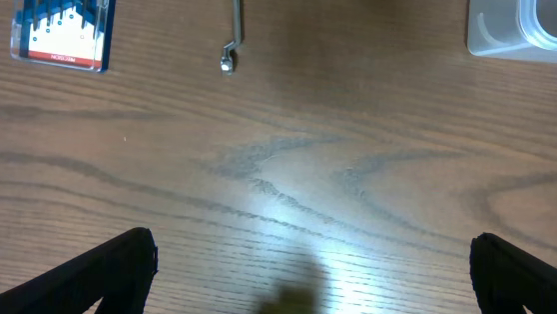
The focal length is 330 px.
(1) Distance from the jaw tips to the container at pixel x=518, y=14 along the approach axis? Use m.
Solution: 0.112
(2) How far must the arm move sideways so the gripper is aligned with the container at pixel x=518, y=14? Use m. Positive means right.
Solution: 0.110
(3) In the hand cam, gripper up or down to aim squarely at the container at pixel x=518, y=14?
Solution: up
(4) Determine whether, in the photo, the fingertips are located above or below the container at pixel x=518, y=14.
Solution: below
